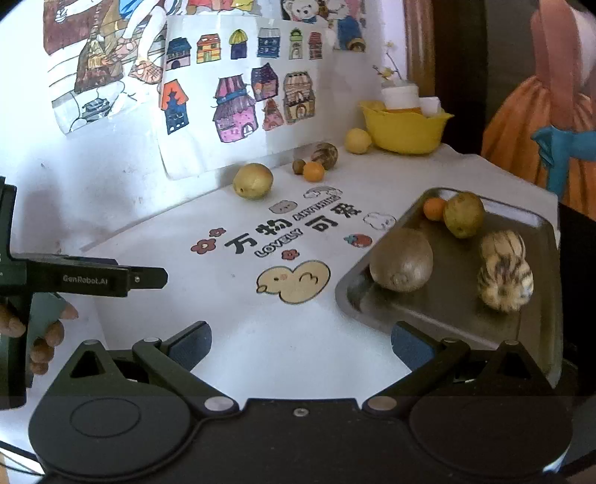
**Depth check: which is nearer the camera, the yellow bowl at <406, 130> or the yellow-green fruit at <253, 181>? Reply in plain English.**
When the yellow bowl at <406, 130> and the yellow-green fruit at <253, 181> are compared by distance to the camera, the closer is the yellow-green fruit.

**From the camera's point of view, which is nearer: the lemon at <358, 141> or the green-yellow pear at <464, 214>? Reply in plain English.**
Of the lemon at <358, 141> and the green-yellow pear at <464, 214>, the lower depth value goes to the green-yellow pear.

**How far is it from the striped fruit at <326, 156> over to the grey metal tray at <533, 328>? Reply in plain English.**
The real-world distance between the striped fruit at <326, 156> and the grey metal tray at <533, 328> is approximately 41.0 cm.

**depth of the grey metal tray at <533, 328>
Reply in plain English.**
In camera coordinates, the grey metal tray at <533, 328> has a depth of 17.8 cm.

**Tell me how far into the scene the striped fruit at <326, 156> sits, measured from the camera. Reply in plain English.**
The striped fruit at <326, 156> sits 46.9 cm from the camera.

